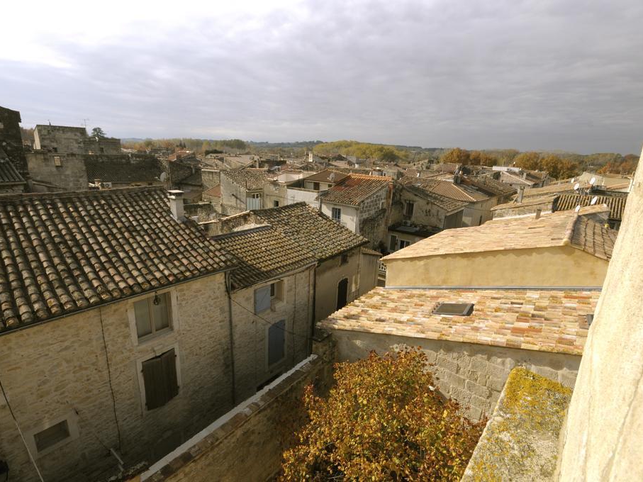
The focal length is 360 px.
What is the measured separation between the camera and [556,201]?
25888 millimetres

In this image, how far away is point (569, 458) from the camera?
1.77m

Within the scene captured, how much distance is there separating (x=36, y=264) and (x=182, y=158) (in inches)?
2421

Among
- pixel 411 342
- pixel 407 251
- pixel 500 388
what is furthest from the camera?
pixel 407 251

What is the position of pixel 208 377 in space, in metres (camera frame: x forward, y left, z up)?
(11.50, 3.65, -4.41)

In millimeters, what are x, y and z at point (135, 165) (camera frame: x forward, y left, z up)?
(39177, 20581, 8377)

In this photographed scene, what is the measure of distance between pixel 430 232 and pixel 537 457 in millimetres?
27152

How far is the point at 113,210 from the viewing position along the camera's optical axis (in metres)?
10.8

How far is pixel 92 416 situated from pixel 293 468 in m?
5.46

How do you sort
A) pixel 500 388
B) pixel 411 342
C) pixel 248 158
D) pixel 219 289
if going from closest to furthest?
pixel 500 388 → pixel 411 342 → pixel 219 289 → pixel 248 158

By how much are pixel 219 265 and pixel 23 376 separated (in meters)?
5.02

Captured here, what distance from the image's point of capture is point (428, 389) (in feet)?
24.0

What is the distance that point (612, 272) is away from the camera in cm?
160

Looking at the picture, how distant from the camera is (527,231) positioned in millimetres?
12445

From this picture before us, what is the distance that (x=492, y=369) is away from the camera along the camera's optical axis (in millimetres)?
7399

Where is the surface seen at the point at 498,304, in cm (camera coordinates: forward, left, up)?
(973, -477, -171)

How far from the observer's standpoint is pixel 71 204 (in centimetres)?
1023

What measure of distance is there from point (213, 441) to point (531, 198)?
2969 cm

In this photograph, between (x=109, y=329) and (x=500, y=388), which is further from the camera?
(x=109, y=329)

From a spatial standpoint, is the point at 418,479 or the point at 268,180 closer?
the point at 418,479

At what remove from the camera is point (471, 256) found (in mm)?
11326

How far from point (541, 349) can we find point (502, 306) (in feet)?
10.1

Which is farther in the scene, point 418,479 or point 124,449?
point 124,449
